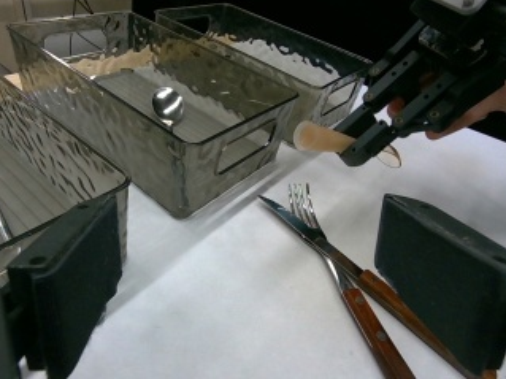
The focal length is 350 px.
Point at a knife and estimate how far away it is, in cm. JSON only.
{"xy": [370, 283], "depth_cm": 25.6}
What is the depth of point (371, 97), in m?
0.269
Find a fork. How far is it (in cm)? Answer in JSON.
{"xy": [370, 333], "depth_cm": 22.6}
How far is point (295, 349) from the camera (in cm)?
21.8
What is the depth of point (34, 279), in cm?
6.3
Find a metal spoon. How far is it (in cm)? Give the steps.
Pixel: (167, 99)
Opposite edges: (155, 92), (180, 118)
Apparent size = sqrt((180 - 155)**2 + (118 - 92)**2) = 36 px
Actual size ~ 4.0 cm
Depth = focal length * actual size / apparent size = 350 * 4.0 / 36 = 38.9 cm
